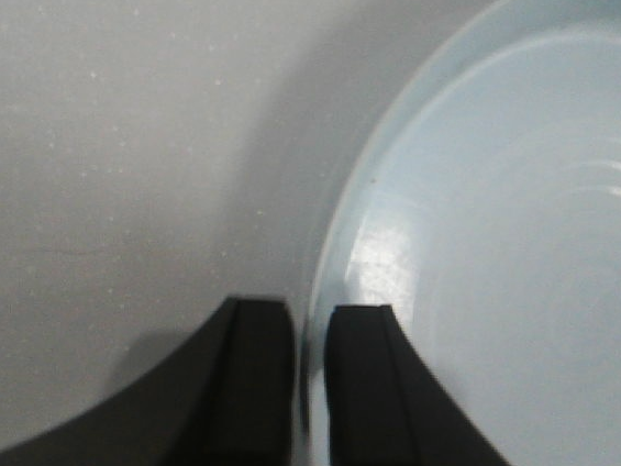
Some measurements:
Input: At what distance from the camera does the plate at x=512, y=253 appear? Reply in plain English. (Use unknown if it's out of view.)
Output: Depth: 14.2 cm.
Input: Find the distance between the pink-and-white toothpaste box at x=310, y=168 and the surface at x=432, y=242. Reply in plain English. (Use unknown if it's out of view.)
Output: unknown
